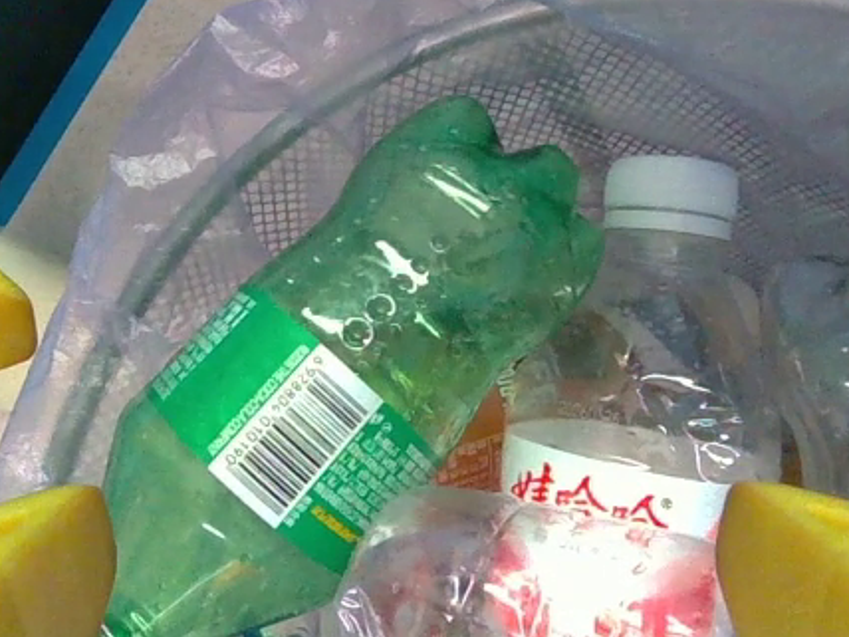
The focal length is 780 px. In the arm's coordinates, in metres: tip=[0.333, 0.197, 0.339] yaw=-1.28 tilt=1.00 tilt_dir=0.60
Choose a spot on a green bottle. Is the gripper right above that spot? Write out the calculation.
Green bottle: at (322, 395)
Going straight down, the gripper lands at: (579, 565)
Error right in the picture ≈ -0.036 m
Error up in the picture ≈ 0.029 m
Picture right, in the arm's axes = (cos(yaw), sin(yaw)) = (cos(-1.28), sin(-1.28)) = (0.287, -0.958)
Picture up, in the arm's axes = (-sin(yaw), cos(yaw)) = (0.958, 0.287)
Move = error right * picture right + error up * picture up = -0.036 * (0.287, -0.958) + 0.029 * (0.958, 0.287) = (0.017, 0.043) m
New position = tip + move = (0.333, 0.197) + (0.017, 0.043) = (0.350, 0.240) m
Length of the move = sqrt(0.017^2 + 0.043^2) = 0.046 m
Lined up (within 0.02 m)? 0.046 >= 0.02, so no
